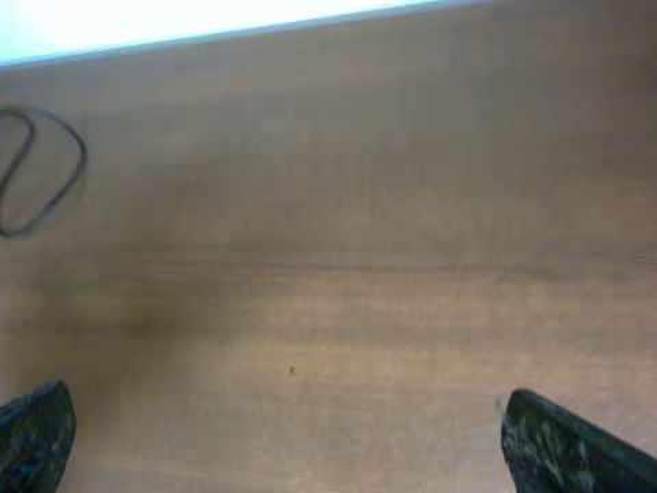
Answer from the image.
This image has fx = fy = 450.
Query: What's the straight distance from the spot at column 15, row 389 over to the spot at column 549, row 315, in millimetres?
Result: approximately 503 millimetres
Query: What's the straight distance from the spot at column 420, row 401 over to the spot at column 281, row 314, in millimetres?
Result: approximately 144 millimetres
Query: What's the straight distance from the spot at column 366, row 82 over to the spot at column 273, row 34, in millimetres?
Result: approximately 183 millimetres
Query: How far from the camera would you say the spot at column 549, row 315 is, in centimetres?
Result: approximately 38.6 centimetres
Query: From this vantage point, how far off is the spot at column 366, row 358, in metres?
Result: approximately 0.387 metres
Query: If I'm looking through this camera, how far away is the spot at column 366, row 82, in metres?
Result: approximately 0.563 metres
